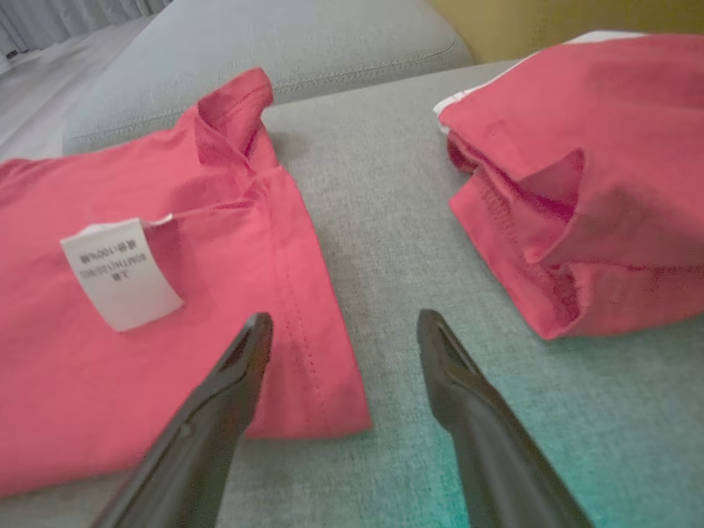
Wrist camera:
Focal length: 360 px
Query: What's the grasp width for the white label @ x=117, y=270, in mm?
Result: 24 millimetres.
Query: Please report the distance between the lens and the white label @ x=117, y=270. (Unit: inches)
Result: 4.4 inches.
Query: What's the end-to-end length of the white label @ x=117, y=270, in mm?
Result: 37 millimetres.
